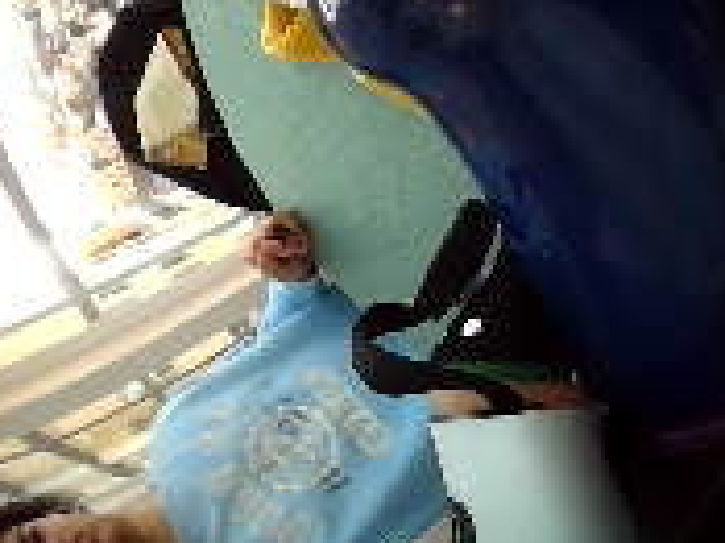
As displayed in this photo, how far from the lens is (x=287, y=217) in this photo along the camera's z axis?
0.407 meters

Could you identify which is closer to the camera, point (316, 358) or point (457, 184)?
point (457, 184)

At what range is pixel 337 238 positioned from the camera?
15.26 inches

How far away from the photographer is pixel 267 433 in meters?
0.424

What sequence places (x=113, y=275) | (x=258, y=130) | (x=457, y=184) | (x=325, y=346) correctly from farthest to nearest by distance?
(x=113, y=275) → (x=325, y=346) → (x=258, y=130) → (x=457, y=184)

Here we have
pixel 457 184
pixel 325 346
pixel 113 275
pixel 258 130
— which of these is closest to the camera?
pixel 457 184

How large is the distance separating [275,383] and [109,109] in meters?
0.707

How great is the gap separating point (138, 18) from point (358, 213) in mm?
708

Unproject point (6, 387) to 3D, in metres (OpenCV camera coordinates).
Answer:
(-1.577, 0.744, 0.939)

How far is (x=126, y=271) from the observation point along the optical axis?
4.941 ft

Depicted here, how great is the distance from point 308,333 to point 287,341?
0.113 feet

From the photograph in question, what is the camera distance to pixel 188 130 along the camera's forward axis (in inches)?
22.52

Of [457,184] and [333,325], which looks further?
[333,325]

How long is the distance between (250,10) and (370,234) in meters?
0.276

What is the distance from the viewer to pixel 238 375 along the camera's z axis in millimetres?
477

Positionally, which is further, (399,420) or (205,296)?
(205,296)

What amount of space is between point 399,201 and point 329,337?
0.923 feet

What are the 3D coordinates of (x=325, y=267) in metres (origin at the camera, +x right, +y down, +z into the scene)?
(-0.049, -0.005, 0.444)

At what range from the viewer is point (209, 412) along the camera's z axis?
1.444ft

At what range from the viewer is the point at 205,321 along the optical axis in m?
1.442

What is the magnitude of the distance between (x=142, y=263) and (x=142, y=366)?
2.030 feet

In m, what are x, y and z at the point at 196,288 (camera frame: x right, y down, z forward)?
(-0.811, 0.118, 1.499)

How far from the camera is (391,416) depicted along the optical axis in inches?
17.24
